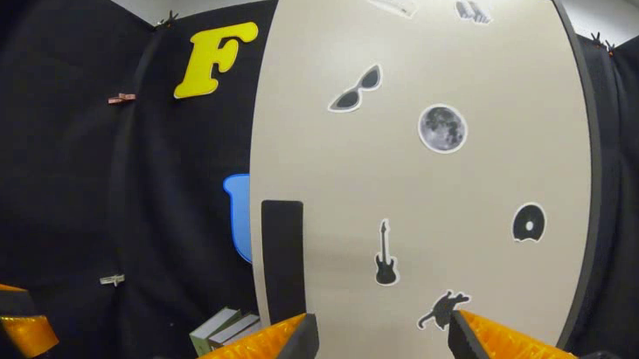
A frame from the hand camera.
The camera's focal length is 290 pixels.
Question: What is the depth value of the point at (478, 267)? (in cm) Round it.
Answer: The camera is 20 centimetres from the point at (478, 267).

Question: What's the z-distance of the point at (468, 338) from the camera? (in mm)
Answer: I'd say 93 millimetres.

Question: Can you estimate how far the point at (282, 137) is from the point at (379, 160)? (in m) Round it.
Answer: Roughly 0.08 metres in a straight line.

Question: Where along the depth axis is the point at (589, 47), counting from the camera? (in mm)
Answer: Approximately 567 millimetres.

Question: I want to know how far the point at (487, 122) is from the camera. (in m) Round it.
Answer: 0.21 metres, roughly.

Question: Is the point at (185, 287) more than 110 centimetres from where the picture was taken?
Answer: No

